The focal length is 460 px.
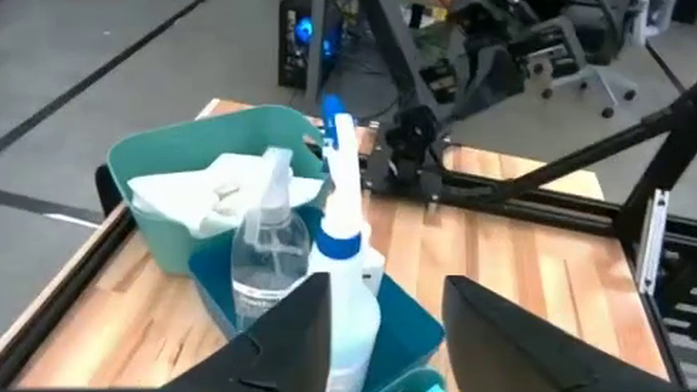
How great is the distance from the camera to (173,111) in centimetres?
249.9

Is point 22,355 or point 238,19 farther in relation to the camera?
point 238,19

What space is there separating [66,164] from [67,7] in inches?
79.74

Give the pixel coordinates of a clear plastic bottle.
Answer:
(265,247)

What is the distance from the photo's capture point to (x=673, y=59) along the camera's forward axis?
391.3cm

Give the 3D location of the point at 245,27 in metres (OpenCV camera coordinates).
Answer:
(-0.768, -1.255, 3.509)

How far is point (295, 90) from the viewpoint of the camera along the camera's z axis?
9.295ft

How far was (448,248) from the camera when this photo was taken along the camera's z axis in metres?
0.69

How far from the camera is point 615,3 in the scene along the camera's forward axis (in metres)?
0.48

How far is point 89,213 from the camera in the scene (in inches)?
72.93

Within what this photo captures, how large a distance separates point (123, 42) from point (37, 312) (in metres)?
3.07

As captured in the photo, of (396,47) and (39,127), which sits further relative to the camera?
(39,127)

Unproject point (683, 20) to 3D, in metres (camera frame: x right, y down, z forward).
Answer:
(3.366, -1.759, 4.656)

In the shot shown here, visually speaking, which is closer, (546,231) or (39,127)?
(546,231)

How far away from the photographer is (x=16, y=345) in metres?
0.48

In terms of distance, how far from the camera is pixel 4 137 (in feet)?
7.18

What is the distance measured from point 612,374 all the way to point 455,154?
83.3 centimetres
